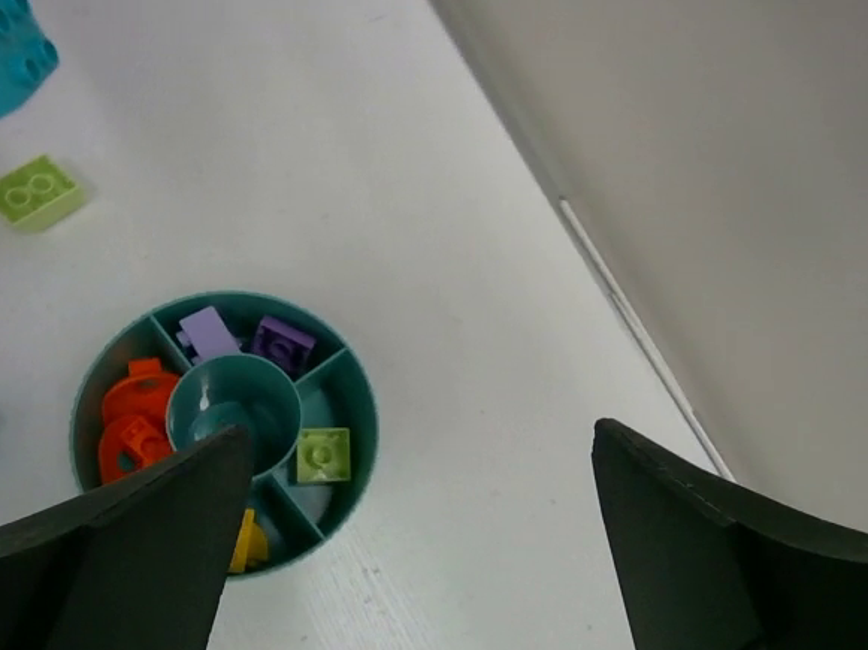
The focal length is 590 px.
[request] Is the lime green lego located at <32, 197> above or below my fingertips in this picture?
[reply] above
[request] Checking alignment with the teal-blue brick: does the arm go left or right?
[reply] left
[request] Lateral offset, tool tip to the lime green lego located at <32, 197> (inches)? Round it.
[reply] 10 inches to the left
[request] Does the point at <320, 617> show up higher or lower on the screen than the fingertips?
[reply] lower
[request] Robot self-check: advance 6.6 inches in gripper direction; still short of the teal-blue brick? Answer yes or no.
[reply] no
